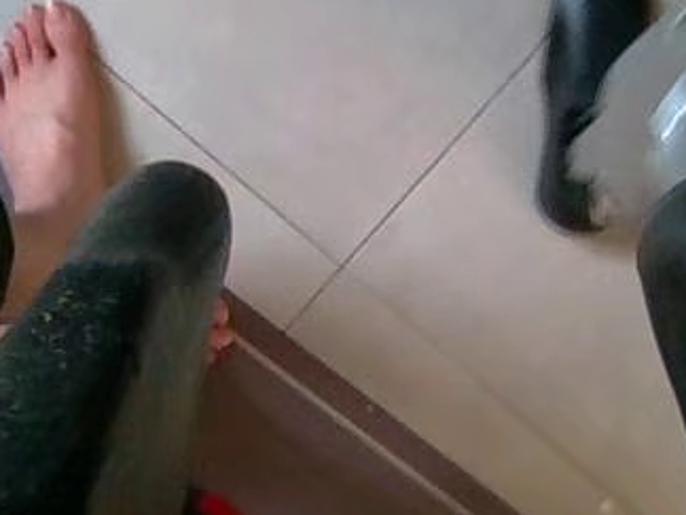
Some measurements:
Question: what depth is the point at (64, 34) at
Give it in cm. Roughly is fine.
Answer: About 64 cm.

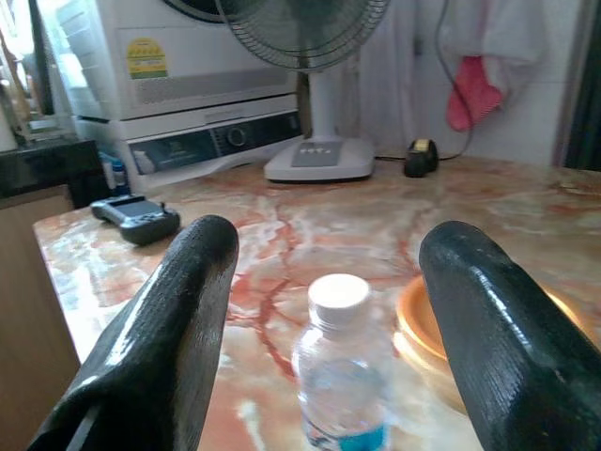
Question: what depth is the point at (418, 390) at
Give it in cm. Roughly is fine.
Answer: About 27 cm.

